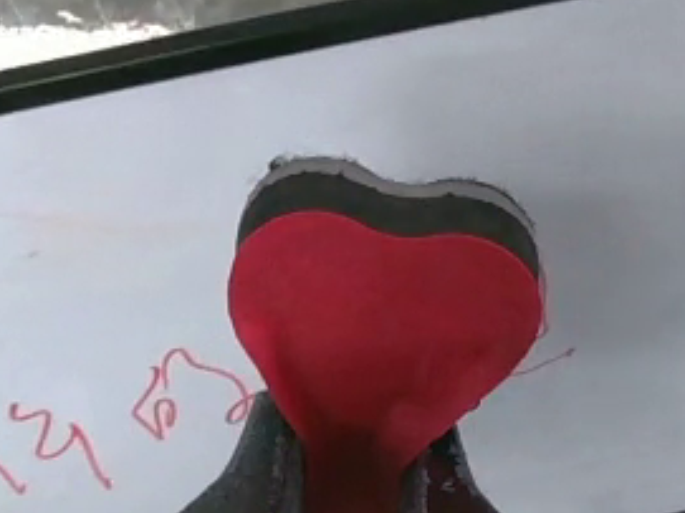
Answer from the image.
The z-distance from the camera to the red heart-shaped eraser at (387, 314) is 11.6 cm.
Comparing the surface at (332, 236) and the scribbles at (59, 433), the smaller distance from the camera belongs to the surface at (332, 236).
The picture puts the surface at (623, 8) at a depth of 16.5 cm.
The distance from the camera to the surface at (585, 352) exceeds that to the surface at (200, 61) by 7.3 cm.
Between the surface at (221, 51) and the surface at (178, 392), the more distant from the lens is the surface at (178, 392).
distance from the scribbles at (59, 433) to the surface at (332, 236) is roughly 13.2 cm
